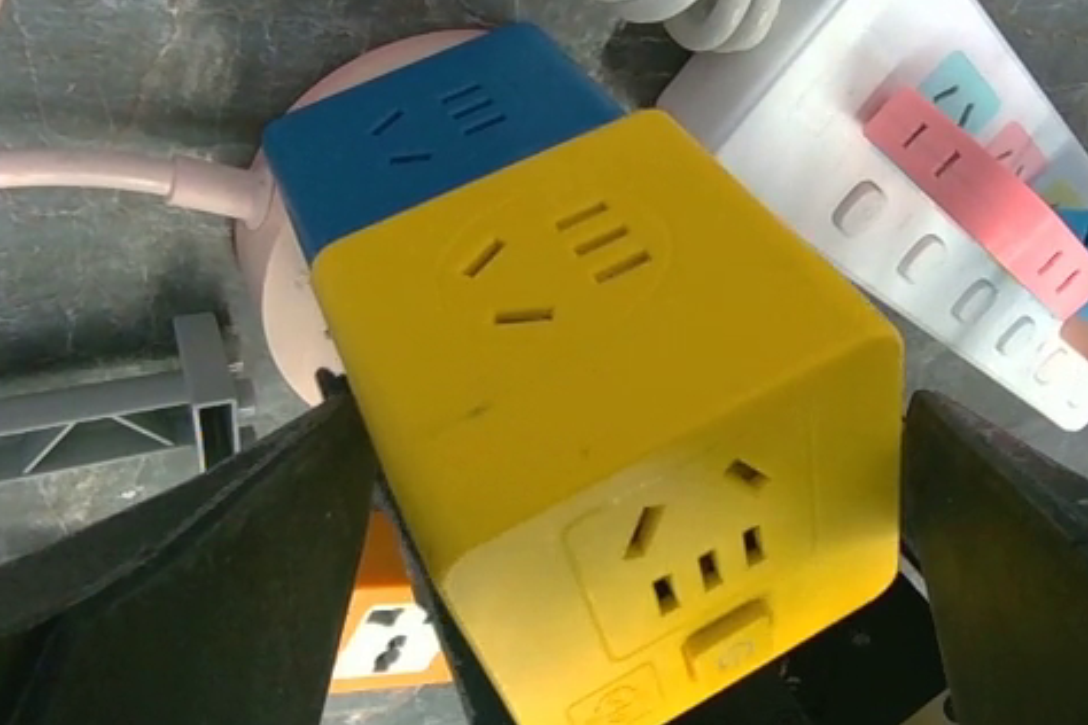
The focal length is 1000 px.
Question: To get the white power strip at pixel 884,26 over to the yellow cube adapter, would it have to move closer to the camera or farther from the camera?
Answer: closer

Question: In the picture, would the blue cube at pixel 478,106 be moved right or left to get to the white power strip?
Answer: right

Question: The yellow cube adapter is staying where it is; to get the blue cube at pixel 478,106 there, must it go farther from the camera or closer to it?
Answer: closer

